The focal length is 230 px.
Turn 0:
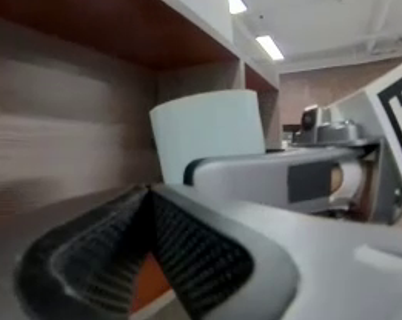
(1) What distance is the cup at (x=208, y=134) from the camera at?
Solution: 5.5in.
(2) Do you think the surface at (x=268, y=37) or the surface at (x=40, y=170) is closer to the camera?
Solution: The surface at (x=40, y=170).
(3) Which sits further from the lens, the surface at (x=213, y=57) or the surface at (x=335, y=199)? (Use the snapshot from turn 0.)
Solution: The surface at (x=213, y=57).
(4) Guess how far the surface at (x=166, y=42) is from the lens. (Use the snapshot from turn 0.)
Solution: 8.2in.
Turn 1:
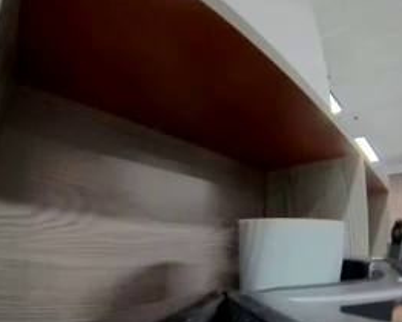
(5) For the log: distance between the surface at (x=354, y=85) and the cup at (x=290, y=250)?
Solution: 117.2in.
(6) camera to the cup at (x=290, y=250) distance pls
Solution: 5.0in.
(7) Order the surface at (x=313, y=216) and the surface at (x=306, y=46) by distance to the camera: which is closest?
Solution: The surface at (x=313, y=216).
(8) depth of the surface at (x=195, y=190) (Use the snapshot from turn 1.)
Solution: 9.2in.
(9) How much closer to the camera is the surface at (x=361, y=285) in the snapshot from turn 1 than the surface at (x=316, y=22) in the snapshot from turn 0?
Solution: 122.6in.
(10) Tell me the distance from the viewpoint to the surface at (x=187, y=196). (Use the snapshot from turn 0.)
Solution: 4.3in.
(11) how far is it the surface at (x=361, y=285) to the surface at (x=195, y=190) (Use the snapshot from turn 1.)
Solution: 6.6in.
